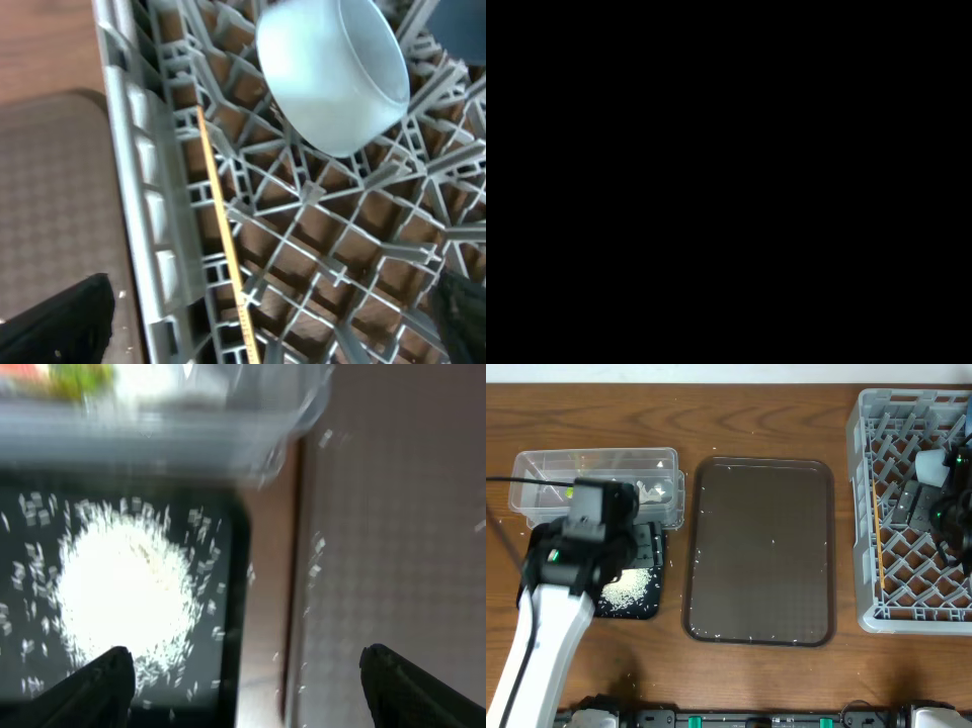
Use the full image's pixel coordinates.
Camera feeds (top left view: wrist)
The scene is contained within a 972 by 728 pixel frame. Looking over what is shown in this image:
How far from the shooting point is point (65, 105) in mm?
320

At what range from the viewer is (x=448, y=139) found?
0.864ft

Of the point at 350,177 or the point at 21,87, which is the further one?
the point at 21,87

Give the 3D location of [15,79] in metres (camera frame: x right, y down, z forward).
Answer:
(-0.226, -0.103, 0.342)

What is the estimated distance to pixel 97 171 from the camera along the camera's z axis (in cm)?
31.3

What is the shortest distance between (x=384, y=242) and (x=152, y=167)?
0.604 feet

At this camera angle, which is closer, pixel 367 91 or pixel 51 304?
pixel 51 304

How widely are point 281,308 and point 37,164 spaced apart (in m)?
0.261

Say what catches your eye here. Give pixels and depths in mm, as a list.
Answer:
- thin wooden stick [225,243]: 264 mm
- mint bowl [336,75]: 182 mm

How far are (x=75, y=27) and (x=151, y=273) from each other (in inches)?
11.16

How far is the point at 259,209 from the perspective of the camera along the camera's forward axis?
0.918 feet

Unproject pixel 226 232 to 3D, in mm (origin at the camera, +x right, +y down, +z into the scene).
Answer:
(-13, 41, 266)

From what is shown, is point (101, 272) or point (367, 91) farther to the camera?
point (101, 272)

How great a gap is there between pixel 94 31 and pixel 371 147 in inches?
11.59

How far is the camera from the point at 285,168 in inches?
10.96

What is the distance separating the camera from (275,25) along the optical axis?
0.633 ft

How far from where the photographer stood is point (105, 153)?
314 mm

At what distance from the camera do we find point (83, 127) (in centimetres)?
32.2
